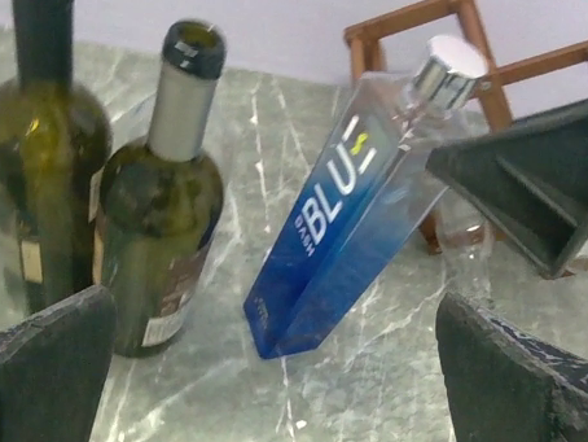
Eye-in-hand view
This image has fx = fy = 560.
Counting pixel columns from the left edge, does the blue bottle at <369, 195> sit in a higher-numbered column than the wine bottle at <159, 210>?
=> yes
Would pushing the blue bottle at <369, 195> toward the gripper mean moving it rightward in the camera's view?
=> no
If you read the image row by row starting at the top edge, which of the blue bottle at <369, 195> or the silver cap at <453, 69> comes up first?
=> the silver cap
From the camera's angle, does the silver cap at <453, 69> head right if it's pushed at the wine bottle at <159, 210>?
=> no
